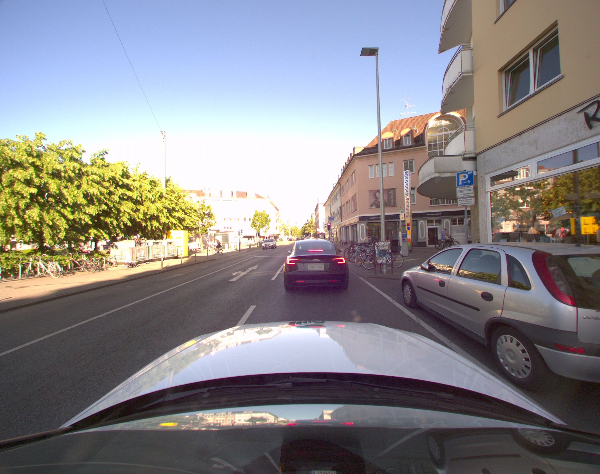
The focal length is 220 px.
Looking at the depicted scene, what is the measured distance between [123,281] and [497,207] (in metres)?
15.1

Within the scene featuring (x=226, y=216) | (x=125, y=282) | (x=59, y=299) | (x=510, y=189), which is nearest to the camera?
(x=59, y=299)

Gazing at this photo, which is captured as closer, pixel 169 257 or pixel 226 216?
pixel 169 257

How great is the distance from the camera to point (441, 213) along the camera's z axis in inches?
951

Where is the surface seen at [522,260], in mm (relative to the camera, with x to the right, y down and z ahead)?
(2282, 256, 2347)

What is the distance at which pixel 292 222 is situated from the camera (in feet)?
212

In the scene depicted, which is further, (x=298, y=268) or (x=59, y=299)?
(x=59, y=299)

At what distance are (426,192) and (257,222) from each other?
35.5 m

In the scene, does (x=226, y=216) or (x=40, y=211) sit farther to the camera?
(x=226, y=216)

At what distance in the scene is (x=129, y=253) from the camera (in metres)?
14.1

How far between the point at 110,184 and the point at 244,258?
9573 mm

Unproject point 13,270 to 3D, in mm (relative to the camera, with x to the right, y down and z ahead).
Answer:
(-12651, 1479, 9757)

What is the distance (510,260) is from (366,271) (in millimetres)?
7033

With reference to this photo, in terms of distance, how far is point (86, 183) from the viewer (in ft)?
40.4

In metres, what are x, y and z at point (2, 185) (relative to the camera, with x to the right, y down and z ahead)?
(-12.85, -2.13, 9.56)

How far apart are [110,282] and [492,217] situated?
15.0 m

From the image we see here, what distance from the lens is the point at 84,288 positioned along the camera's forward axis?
804cm

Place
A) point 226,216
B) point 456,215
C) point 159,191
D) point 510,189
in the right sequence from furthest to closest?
point 226,216 → point 456,215 → point 159,191 → point 510,189

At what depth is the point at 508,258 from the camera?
252 centimetres

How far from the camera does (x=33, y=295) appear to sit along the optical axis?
7055mm

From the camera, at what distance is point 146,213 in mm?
16245

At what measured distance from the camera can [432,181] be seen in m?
9.62

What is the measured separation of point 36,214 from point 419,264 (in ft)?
48.3
